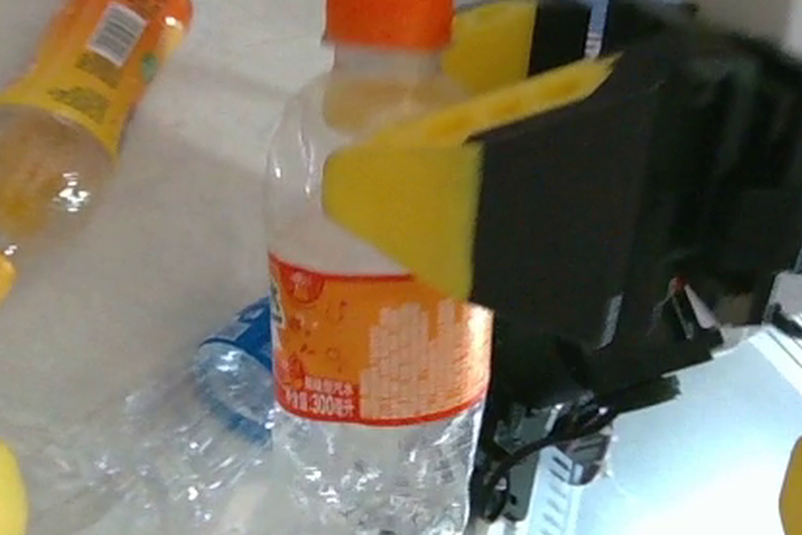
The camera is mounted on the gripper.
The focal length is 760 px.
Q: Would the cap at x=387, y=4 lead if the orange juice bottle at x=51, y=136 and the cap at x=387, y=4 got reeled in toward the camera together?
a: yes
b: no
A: a
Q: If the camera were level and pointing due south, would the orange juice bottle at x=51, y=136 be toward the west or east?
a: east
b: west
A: a
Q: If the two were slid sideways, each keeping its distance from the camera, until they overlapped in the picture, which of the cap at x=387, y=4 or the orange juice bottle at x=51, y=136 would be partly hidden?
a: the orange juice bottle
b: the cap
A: a
